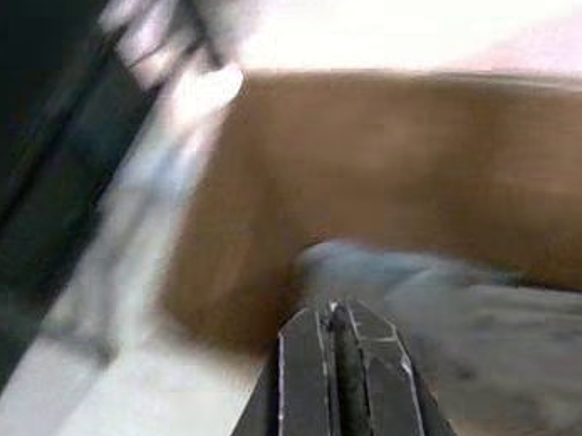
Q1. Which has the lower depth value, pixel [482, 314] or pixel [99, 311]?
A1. Closer: pixel [482, 314]

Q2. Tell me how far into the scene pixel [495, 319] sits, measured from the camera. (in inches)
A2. Estimated at 25.5 inches.

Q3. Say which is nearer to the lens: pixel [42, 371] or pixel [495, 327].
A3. Pixel [495, 327] is closer to the camera.

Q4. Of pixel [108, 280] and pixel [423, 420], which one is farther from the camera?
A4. pixel [108, 280]

